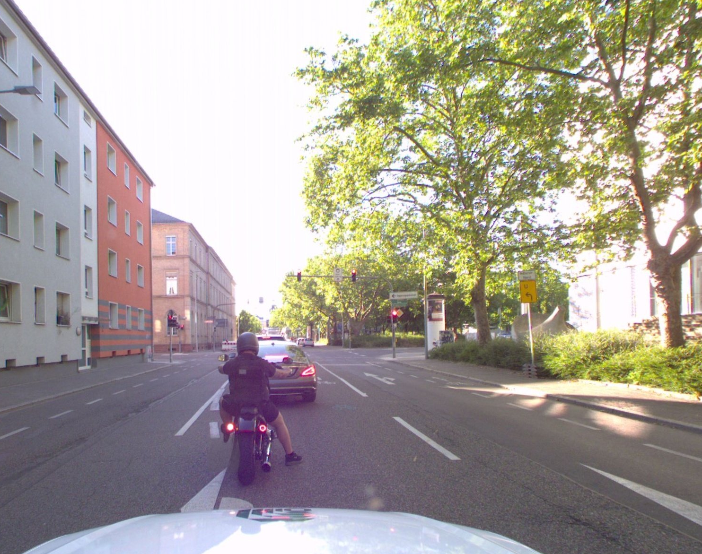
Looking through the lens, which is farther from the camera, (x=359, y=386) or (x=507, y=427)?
(x=359, y=386)

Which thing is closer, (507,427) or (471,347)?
(507,427)

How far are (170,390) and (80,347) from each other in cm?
786

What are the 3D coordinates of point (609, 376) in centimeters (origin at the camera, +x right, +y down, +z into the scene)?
(661, 268, 1331)

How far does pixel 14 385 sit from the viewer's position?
13029 mm

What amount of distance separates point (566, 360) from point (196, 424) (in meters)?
11.5

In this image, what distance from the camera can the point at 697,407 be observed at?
9.80m

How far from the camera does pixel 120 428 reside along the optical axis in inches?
285

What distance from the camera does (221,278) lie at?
74418 mm

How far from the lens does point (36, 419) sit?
7988 millimetres

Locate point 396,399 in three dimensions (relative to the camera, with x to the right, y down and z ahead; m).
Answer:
(1.01, 2.91, 11.11)

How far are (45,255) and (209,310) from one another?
144 ft

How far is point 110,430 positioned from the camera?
7.10 metres

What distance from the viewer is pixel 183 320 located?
46.0 m

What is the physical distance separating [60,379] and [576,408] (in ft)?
53.8

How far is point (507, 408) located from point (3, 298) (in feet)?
50.2

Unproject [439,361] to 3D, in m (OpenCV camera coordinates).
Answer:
(4.34, 4.41, 24.59)

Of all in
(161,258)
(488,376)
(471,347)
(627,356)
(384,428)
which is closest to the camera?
(384,428)

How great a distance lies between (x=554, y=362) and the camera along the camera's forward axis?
50.3ft

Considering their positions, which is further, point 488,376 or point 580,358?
point 488,376

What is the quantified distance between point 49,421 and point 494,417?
27.9 feet

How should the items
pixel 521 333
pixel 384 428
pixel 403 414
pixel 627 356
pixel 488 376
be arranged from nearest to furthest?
pixel 384 428 → pixel 403 414 → pixel 627 356 → pixel 488 376 → pixel 521 333

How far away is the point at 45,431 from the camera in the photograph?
6968 mm
